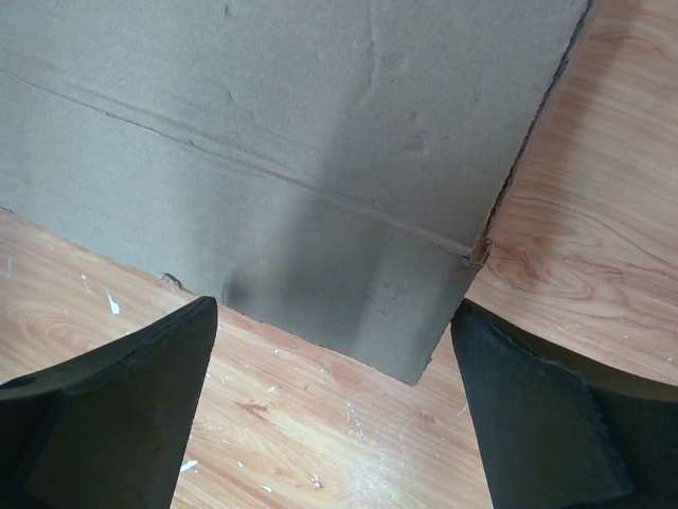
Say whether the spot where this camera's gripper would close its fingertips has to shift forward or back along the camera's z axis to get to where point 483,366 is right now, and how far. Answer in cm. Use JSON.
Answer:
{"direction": "back", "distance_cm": 3.1}

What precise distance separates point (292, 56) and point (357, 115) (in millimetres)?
25

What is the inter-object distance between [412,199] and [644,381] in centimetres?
6.8

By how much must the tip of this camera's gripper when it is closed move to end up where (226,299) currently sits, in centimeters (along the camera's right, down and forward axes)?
(-3.6, -0.1, 1.0)

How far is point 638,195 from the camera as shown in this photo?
159 mm

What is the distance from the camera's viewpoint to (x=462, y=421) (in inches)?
8.68

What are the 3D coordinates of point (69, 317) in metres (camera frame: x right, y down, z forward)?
(-0.193, 0.047, 0.295)

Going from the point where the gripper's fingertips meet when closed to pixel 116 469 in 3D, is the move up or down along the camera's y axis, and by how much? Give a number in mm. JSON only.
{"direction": "down", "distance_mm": 25}

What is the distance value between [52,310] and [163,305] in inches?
4.14

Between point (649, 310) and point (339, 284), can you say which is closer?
point (339, 284)

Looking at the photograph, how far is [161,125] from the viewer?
0.138m

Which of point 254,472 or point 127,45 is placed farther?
point 254,472

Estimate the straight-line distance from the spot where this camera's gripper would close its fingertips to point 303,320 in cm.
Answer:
0.8

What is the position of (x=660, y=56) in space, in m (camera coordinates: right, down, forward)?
(0.113, -0.068, 0.142)

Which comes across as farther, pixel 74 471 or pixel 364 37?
pixel 364 37

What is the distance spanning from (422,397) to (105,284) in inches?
8.37

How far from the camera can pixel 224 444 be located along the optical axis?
0.949 feet

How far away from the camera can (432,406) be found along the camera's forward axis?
223mm

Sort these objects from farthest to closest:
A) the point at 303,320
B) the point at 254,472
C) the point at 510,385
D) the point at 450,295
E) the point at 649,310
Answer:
the point at 254,472
the point at 649,310
the point at 303,320
the point at 450,295
the point at 510,385

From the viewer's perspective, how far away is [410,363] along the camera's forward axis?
143 mm

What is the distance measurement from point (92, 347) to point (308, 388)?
0.558 feet

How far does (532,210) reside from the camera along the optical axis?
0.568 feet

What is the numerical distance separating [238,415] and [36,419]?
0.752ft

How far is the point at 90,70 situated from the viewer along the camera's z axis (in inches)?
5.46

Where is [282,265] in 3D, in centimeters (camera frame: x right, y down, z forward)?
(-1.9, 0.5, 14.5)

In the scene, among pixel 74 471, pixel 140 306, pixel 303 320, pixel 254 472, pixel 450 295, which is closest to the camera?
pixel 74 471

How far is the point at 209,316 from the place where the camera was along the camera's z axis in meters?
0.141
